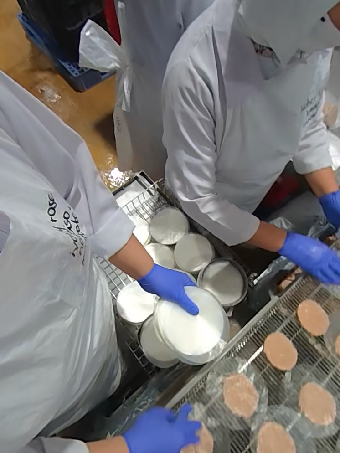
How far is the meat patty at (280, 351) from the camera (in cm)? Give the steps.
Edge pixels: (279, 332), (279, 370)
True size ≈ 8.2 cm
Size in pixels = 370 − 332 = 38 px
Focal length ≈ 260 px
Depth = focal length × true size ÷ size in pixels = 260 × 8.2 ÷ 38 = 56.1 cm
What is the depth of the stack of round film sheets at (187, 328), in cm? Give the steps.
Edge pixels: (193, 286), (193, 365)
True size ≈ 15.0 cm
Size in pixels = 365 − 286 = 79 px
Depth = focal length × true size ÷ size in pixels = 260 × 15.0 ÷ 79 = 49.4 cm
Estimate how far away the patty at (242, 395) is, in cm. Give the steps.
Edge pixels: (240, 373), (240, 417)
True size ≈ 8.8 cm
Size in pixels = 417 − 373 = 44 px
Depth = focal length × true size ÷ size in pixels = 260 × 8.8 ÷ 44 = 52.0 cm
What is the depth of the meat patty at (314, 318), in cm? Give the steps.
Edge pixels: (300, 303), (325, 333)
True size ≈ 8.9 cm
Size in pixels = √((325 − 300)² + (333 − 303)²) = 39 px
Depth = focal length × true size ÷ size in pixels = 260 × 8.9 ÷ 39 = 59.3 cm
